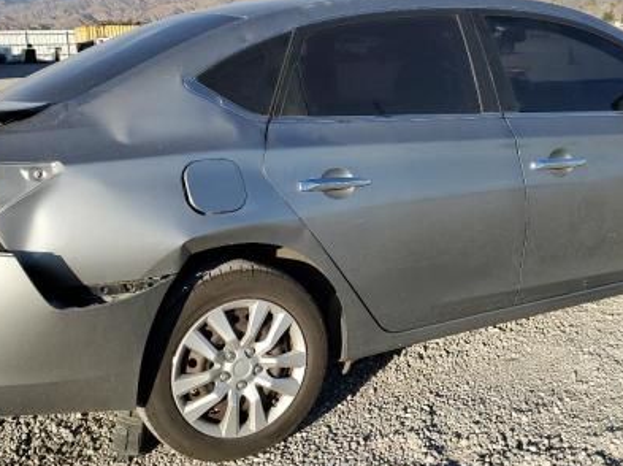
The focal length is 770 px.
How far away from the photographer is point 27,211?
2492 millimetres

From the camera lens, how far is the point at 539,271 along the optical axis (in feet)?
11.2

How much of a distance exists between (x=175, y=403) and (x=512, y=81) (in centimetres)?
196

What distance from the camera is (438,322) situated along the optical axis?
326 centimetres

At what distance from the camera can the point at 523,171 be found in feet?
10.6

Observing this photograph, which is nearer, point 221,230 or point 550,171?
point 221,230

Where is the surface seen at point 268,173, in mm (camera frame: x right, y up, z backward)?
(-152, 213, -2773)

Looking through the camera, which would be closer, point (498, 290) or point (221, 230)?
point (221, 230)

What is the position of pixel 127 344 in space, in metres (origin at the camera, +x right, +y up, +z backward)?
(-0.61, -0.37, -2.64)

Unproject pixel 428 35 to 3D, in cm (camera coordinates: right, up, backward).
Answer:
(50, 85, -328)

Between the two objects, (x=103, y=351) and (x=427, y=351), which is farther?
(x=427, y=351)

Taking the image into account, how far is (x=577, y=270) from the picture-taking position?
3.50 metres

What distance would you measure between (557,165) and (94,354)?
6.66ft

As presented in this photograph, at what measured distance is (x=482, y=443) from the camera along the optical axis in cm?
297

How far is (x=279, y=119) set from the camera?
288 cm

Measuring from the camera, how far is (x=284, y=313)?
2.88 m

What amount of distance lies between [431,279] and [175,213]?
1112mm

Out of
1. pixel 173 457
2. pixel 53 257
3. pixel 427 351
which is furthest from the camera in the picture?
pixel 427 351

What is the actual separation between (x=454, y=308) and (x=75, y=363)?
1.53 metres

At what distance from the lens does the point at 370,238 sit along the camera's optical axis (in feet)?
9.68

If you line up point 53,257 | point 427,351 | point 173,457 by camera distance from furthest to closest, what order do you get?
1. point 427,351
2. point 173,457
3. point 53,257

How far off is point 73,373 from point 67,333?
0.16 meters

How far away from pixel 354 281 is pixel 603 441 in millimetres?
1130
